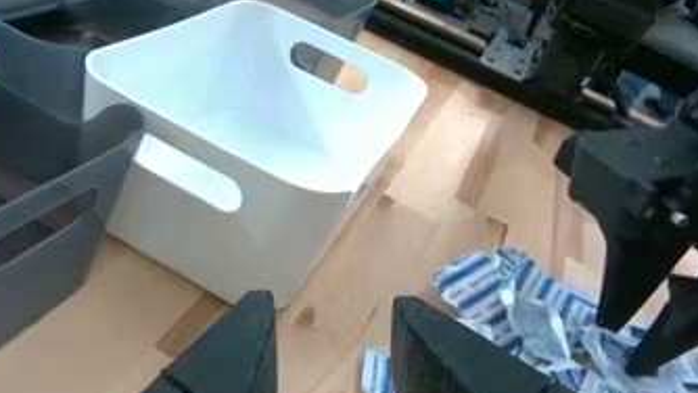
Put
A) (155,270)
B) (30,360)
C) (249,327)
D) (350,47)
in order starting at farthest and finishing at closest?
(350,47) > (155,270) > (30,360) > (249,327)

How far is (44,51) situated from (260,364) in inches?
10.56

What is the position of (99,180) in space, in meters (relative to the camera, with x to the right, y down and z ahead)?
(-0.098, -0.006, 0.257)

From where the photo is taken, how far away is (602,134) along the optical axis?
0.35m

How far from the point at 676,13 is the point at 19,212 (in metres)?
1.56

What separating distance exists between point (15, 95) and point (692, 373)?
1.329ft

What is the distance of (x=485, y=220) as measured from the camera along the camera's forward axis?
1.669 ft

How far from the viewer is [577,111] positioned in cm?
78.6

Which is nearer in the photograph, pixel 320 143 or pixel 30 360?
pixel 30 360

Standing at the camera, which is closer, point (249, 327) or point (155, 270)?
point (249, 327)

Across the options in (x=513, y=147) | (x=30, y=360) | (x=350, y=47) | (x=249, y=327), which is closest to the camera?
(x=249, y=327)

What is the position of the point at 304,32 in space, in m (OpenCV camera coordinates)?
(-0.031, -0.108, 0.449)

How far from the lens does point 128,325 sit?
29.1 centimetres

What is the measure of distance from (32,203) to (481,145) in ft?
1.57

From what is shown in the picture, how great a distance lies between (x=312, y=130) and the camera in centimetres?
46.9

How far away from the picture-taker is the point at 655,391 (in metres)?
0.39

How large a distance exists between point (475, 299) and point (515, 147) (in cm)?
29.5

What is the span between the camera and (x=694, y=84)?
1187mm

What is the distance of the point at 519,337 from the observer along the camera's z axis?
0.39 m

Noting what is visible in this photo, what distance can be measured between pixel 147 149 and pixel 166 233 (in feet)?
0.14

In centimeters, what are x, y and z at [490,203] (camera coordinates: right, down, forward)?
(10.7, 0.6, 53.6)

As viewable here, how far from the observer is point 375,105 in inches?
17.65

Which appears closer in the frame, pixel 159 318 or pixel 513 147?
pixel 159 318
